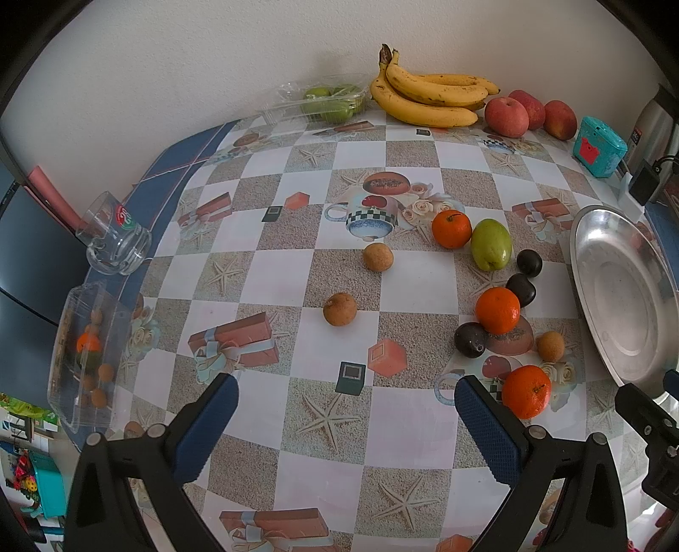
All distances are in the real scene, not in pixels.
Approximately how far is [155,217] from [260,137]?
9.02 inches

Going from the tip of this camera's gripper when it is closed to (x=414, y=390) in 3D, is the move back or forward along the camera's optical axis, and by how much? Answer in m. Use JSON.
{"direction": "forward", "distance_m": 0.050}

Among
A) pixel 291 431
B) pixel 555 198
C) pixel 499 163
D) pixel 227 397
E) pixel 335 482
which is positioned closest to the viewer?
pixel 227 397

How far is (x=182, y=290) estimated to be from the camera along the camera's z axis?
261mm

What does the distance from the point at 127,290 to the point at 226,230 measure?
18.7 centimetres

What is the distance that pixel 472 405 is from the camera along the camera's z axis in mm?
88

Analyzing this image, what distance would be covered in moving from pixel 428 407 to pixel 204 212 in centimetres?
35.1

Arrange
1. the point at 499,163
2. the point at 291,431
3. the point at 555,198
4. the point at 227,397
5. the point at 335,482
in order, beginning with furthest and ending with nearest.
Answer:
the point at 499,163
the point at 555,198
the point at 291,431
the point at 335,482
the point at 227,397

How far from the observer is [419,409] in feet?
0.570

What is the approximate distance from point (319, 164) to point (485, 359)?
294 mm

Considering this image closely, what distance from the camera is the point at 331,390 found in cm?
19.1

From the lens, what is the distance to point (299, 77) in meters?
0.367

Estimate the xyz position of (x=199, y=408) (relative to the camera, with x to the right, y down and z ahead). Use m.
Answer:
(-0.051, 0.039, 0.077)

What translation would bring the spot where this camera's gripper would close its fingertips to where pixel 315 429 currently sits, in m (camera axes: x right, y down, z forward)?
(-0.021, 0.065, 0.050)

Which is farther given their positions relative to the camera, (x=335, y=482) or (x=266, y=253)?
(x=266, y=253)

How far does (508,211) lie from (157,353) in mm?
419

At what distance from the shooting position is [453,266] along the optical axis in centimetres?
21.9

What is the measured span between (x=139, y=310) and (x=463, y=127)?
0.535m

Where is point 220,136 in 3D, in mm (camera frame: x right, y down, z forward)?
(-257, -338, 423)

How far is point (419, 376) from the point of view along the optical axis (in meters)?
0.184

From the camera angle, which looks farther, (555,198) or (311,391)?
(555,198)

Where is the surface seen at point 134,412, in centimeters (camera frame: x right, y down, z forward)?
(-24.0, 13.0, 20.5)

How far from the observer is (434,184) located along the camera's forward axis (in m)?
0.263

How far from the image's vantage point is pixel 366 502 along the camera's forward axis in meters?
0.149

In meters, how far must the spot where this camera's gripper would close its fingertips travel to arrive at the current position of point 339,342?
0.077

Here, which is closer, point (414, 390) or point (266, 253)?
point (414, 390)

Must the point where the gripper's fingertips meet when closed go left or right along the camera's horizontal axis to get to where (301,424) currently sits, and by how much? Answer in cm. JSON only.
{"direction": "left", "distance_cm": 3.3}
